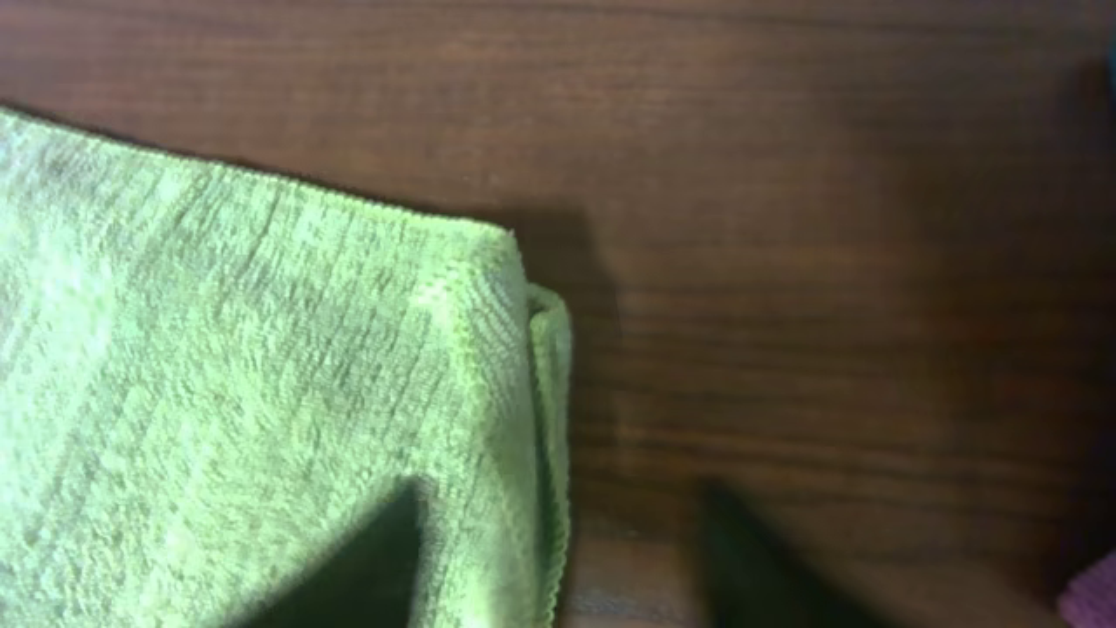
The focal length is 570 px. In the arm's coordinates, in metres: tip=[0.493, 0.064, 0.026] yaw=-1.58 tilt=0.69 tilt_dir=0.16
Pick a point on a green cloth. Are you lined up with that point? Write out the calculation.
Green cloth: pixel (285, 342)
Spot straight below the gripper: (564, 510)
Error right in the picture ≈ -0.072 m
Error up in the picture ≈ 0.036 m
Picture right, in the arm's axes = (cos(yaw), sin(yaw)) = (cos(-1.58), sin(-1.58)) = (-0.009, -1.000)
Picture up, in the arm's axes = (-sin(yaw), cos(yaw)) = (1.000, -0.009)
Move = error right * picture right + error up * picture up = -0.072 * (-0.009, -1.000) + 0.036 * (1.000, -0.009) = (0.037, 0.072) m
Goal = tip + move = (0.493, 0.064) + (0.037, 0.072) = (0.530, 0.136) m
Length of the move = sqrt(0.037^2 + 0.072^2) = 0.081 m
Lined up (within 0.02 m)? 0.081 >= 0.02, so no
